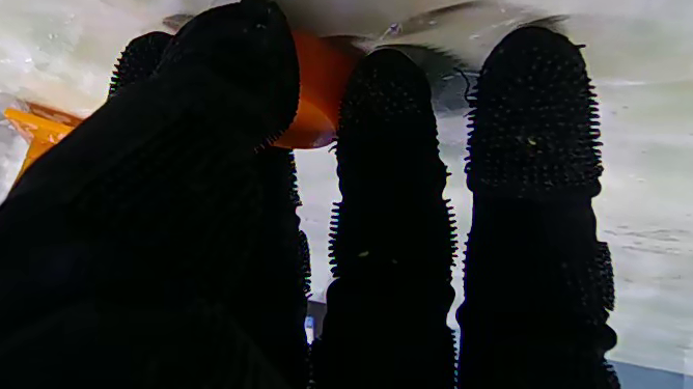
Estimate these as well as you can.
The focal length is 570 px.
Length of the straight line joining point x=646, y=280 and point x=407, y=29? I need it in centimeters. approx. 16.9 cm
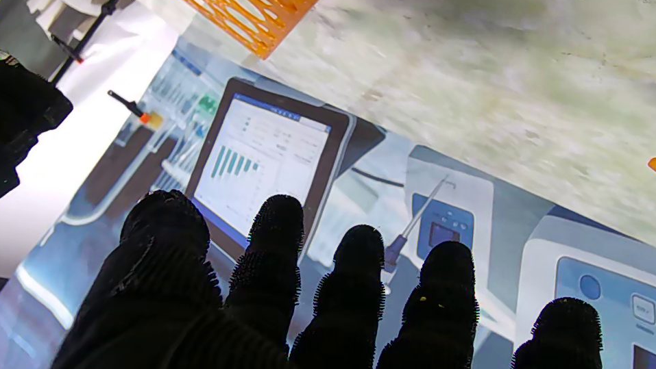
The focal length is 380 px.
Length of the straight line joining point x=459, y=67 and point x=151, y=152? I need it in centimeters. approx. 89.2 cm
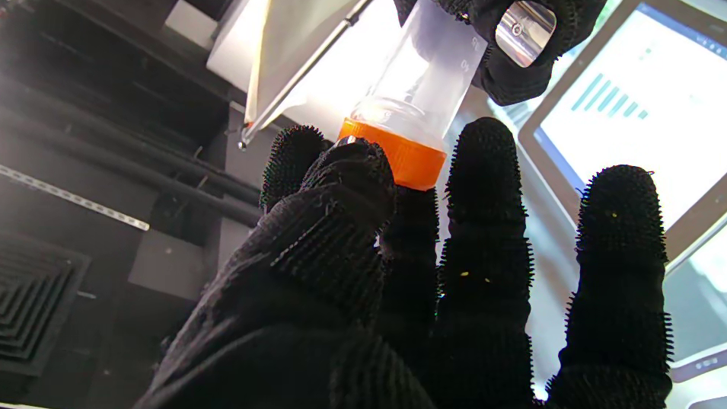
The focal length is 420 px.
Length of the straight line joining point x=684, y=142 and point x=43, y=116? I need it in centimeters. approx. 285.5 cm
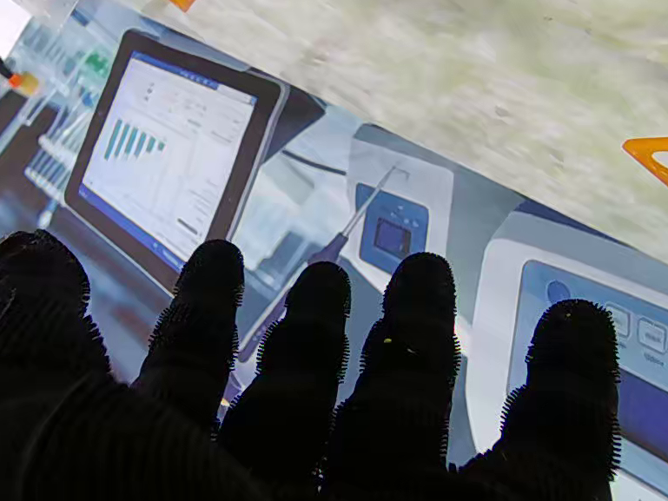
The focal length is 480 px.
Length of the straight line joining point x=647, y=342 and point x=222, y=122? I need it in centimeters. approx. 62.3 cm
